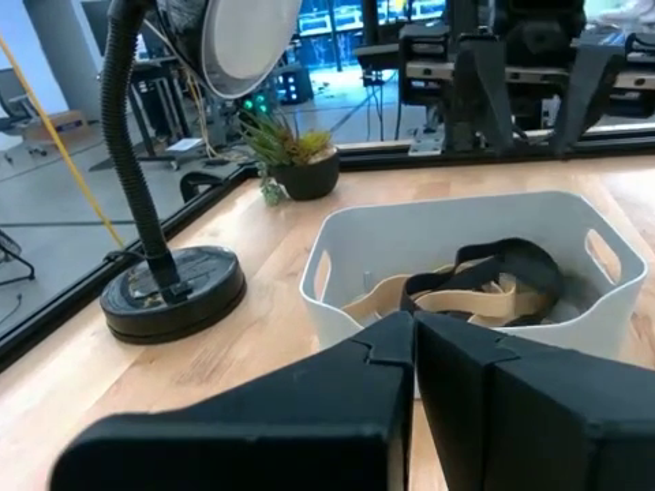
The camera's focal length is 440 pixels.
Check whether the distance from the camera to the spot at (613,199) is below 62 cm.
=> yes
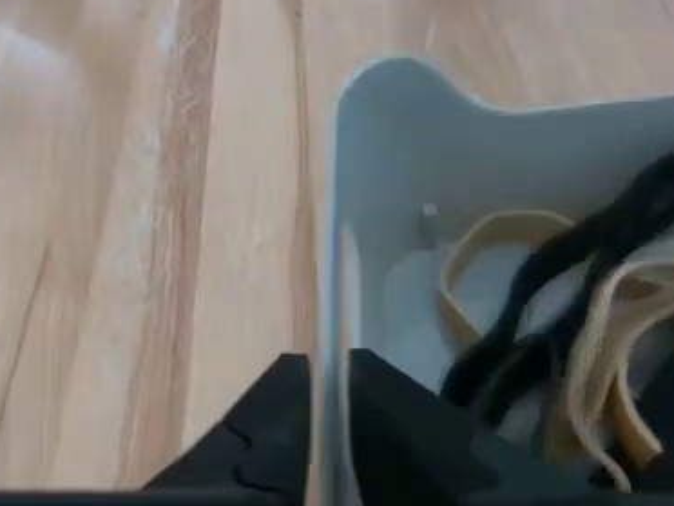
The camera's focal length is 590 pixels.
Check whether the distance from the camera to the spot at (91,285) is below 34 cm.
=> yes
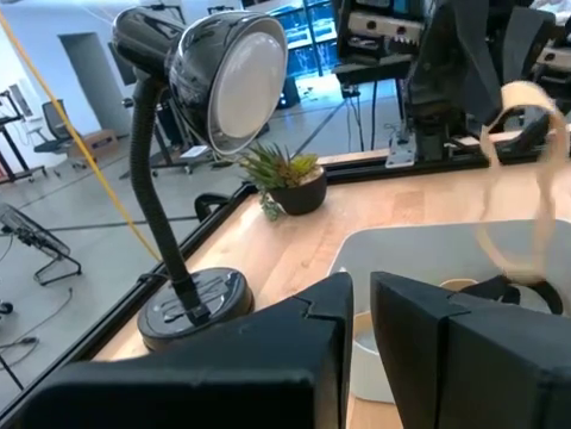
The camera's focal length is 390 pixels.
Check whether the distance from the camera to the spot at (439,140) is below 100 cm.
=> yes
